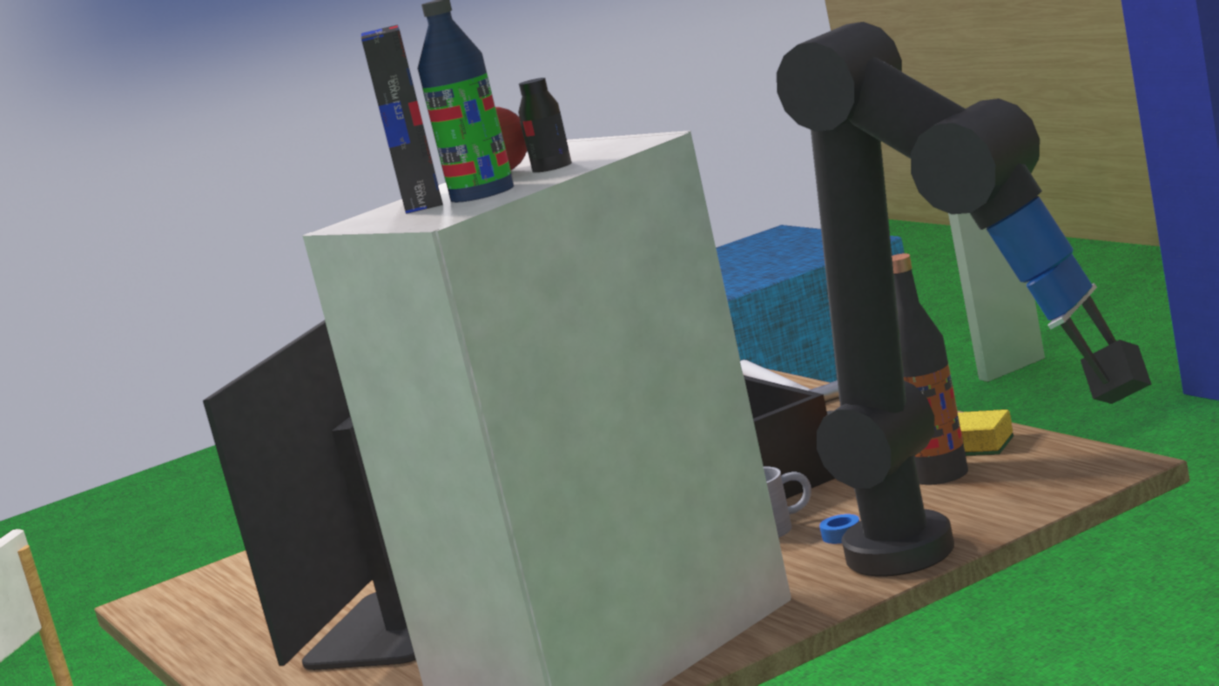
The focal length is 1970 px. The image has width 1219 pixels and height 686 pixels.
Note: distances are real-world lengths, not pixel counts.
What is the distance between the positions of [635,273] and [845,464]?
37.8 centimetres

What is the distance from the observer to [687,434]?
7.164ft

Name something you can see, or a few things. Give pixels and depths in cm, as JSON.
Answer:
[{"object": "block", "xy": [1118, 371], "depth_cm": 209.3}, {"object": "bottle", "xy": [929, 379], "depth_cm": 253.7}]

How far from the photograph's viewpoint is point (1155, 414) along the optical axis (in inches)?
206.22

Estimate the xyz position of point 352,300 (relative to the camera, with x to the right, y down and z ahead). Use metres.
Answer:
(-0.269, -0.044, 2.059)

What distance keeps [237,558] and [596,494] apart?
39.97 inches

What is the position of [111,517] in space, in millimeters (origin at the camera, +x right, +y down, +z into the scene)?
(-1651, 579, 6532)

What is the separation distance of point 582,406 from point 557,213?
20.5 centimetres

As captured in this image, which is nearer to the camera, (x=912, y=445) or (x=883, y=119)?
(x=883, y=119)

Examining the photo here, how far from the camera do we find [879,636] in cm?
427.9

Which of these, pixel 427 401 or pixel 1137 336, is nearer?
pixel 427 401

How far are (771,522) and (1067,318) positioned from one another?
433 mm

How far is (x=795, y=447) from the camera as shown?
2.645 metres

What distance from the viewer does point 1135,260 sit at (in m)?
6.761

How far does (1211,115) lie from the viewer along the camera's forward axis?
4.929m

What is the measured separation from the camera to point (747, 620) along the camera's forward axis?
89.00 inches

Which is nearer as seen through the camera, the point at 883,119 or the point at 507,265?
the point at 507,265

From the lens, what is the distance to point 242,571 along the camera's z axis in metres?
2.868
